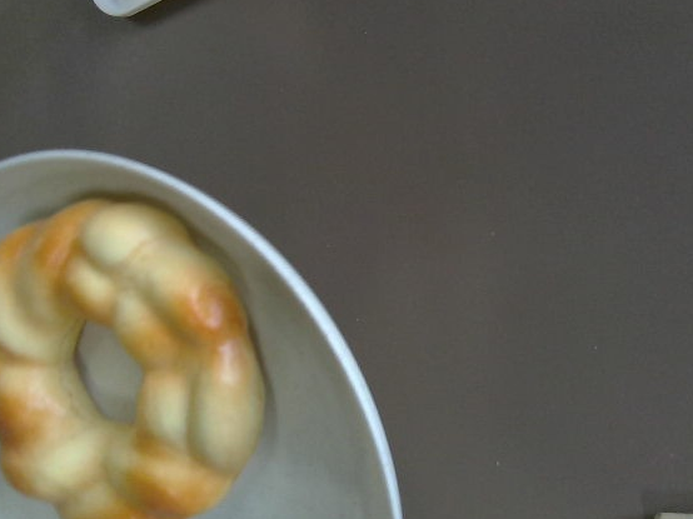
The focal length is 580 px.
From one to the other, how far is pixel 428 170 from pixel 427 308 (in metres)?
0.085

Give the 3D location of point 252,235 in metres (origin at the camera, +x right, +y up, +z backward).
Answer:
(-0.027, 0.007, -0.168)

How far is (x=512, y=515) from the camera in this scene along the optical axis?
1.139 ft

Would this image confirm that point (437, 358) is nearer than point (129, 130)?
Yes

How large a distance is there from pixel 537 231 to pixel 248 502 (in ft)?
0.720

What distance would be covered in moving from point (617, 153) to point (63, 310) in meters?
0.277

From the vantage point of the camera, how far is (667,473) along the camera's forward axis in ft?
1.019

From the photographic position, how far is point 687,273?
11.81 inches

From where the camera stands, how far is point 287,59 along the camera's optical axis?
1.282 feet

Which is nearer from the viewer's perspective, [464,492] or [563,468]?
[563,468]

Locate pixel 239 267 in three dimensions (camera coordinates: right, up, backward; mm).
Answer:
(-33, -2, -176)

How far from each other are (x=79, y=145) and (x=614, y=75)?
405 millimetres

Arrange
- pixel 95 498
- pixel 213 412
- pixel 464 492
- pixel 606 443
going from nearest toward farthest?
pixel 213 412 → pixel 95 498 → pixel 606 443 → pixel 464 492

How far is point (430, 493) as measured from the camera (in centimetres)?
36.9

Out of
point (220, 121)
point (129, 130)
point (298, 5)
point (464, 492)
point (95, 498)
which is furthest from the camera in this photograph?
point (129, 130)

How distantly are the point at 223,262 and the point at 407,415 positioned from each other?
0.757 ft

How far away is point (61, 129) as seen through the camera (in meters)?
0.489

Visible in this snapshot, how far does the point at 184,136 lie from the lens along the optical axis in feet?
1.422

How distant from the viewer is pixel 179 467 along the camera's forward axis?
0.573ft

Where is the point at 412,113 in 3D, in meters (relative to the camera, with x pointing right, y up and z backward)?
(0.041, 0.091, -0.356)

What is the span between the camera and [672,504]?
31.0 centimetres
